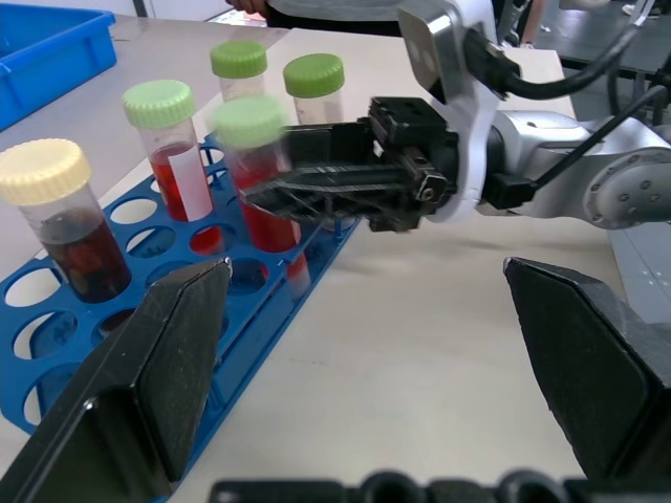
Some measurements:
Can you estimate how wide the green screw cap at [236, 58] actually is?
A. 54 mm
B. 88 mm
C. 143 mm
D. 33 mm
D
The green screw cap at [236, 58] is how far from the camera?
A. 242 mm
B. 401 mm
A
